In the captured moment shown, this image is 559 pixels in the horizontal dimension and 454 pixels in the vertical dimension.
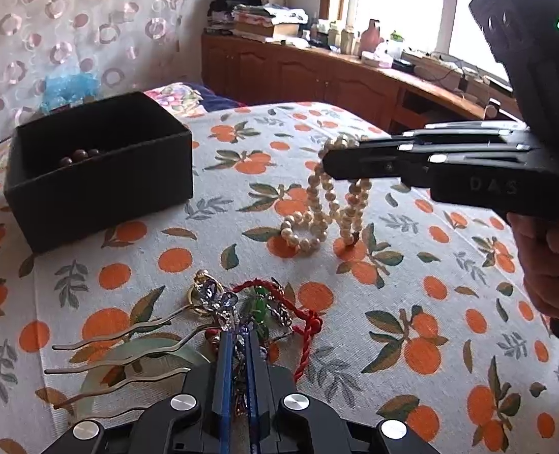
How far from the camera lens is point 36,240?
0.525 feet

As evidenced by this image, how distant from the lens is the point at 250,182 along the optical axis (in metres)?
0.26

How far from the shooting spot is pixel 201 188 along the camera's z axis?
0.807 ft

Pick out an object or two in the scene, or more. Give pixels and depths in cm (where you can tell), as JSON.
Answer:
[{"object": "black open box", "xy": [97, 167], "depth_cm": 16.5}, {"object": "green stone", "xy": [260, 306], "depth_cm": 16.3}, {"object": "pearl necklace", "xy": [328, 212]}, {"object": "red cord", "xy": [315, 325]}, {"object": "wooden cabinet", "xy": [316, 70], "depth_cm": 143.8}, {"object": "silver-blue beaded ornament", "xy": [224, 304], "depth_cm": 15.8}]

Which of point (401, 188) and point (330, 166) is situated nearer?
point (330, 166)

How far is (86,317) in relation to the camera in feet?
0.47

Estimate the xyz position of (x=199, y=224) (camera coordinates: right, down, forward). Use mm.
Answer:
(-56, -2, 213)

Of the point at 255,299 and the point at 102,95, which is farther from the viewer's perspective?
the point at 102,95

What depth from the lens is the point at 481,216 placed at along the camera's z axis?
297 mm

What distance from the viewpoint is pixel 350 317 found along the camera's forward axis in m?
0.17

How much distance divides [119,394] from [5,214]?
199 millimetres

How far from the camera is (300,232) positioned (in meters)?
0.21

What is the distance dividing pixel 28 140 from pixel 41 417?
23.6 cm

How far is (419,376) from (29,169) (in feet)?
1.11

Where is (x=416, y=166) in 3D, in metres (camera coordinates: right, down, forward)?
(0.061, -0.028, 0.128)

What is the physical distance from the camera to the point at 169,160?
0.646 ft

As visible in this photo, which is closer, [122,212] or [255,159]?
[122,212]

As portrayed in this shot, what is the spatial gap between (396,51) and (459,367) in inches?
66.10
